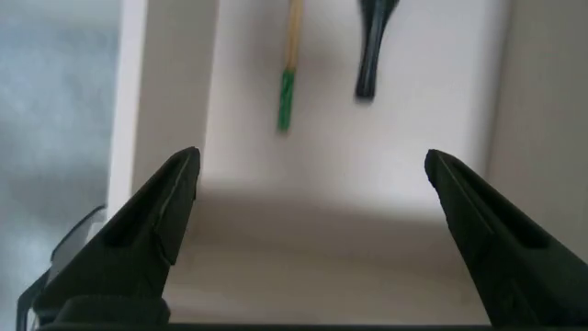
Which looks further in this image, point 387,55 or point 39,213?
point 39,213

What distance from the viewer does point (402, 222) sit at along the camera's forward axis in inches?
14.52

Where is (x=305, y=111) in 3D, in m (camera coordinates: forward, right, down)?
(0.371, 0.016, -0.066)

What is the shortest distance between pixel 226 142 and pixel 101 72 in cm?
68.5

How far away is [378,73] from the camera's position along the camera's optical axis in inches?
14.22

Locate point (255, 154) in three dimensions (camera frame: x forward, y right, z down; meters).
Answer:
(0.378, -0.046, -0.014)

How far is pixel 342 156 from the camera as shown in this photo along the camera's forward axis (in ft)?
1.223

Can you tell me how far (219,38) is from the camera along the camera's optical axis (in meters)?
0.360

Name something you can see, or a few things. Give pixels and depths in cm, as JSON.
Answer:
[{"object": "chopsticks", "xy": [288, 78], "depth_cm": 36.2}]

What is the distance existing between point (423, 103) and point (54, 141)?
0.979 metres

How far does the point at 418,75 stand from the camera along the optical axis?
358 millimetres

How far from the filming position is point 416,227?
36.8 centimetres

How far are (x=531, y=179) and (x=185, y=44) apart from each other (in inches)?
13.61

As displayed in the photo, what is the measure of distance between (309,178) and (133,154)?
20.5 centimetres

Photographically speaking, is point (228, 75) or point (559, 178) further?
point (228, 75)

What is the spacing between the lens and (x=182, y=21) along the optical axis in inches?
10.93

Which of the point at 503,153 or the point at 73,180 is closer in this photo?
the point at 503,153

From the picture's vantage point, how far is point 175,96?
28.2 cm
